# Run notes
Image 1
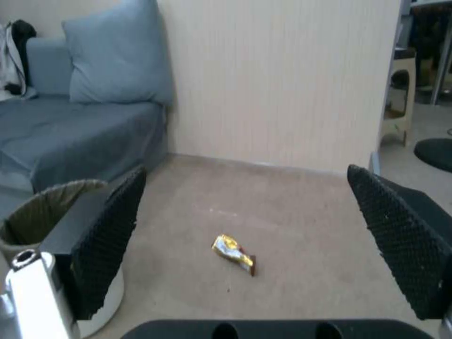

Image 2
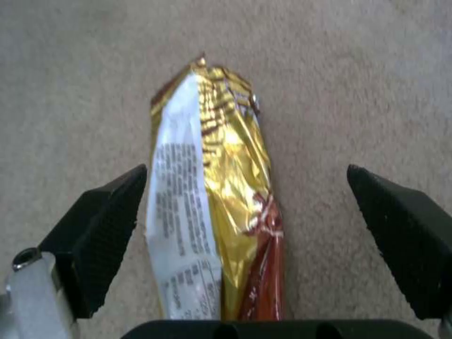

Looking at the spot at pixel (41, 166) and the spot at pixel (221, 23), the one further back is the spot at pixel (221, 23).
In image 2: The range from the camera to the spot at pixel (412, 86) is 0.154 meters.
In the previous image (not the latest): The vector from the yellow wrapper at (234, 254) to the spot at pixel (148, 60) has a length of 0.965 meters.
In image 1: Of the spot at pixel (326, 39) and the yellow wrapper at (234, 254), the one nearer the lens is the yellow wrapper at (234, 254).
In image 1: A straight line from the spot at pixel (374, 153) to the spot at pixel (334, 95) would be 0.307 meters long.
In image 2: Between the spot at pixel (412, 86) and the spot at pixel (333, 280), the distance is 0.115 meters.
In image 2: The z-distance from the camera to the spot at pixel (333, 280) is 0.122 meters.
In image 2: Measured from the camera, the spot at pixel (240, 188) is 0.125 meters away.
